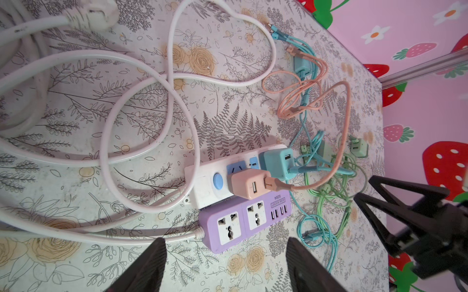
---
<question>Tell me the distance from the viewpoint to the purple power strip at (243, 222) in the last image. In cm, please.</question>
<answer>23.7 cm.</answer>
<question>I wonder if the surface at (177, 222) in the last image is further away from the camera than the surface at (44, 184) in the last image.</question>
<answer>Yes.</answer>
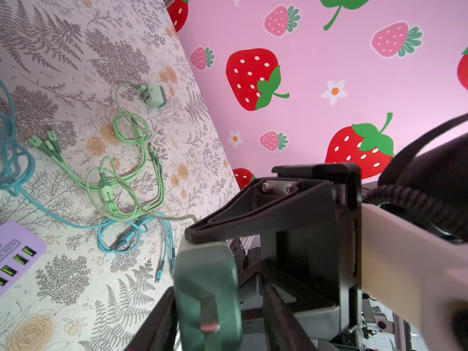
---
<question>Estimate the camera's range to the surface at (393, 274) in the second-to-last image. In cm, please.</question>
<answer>59.0 cm.</answer>
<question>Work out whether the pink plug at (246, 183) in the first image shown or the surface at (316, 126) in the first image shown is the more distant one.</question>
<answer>The surface at (316, 126) in the first image shown.</answer>
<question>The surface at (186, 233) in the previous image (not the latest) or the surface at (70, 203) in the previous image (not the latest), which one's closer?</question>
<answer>The surface at (70, 203) in the previous image (not the latest).</answer>
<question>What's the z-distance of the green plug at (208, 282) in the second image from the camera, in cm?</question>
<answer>7.7 cm.</answer>
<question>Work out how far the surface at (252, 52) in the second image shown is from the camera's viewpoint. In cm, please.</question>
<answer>63.2 cm.</answer>
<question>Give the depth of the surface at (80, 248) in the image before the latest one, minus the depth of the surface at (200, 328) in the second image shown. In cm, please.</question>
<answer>9.2 cm.</answer>
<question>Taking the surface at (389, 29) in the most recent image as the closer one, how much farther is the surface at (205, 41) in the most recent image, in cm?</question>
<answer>16.4 cm.</answer>
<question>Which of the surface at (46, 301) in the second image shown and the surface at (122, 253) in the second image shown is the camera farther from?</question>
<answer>The surface at (122, 253) in the second image shown.</answer>
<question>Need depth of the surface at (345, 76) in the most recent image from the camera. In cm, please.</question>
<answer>56.8 cm.</answer>
